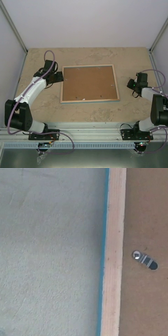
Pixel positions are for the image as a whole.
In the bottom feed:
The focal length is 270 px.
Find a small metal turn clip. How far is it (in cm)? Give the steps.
Position in the image: (144, 260)
Edges: (133, 252), (157, 267)
Span in the image = sqrt((157 - 133)**2 + (267 - 252)**2) = 28 px
Actual span ~ 2.5 cm
Distance from the camera = focal length * actual span / span in the image = 270 * 2.5 / 28 = 24.1 cm
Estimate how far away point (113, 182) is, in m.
0.232
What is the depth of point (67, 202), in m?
0.225
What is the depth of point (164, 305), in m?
0.229
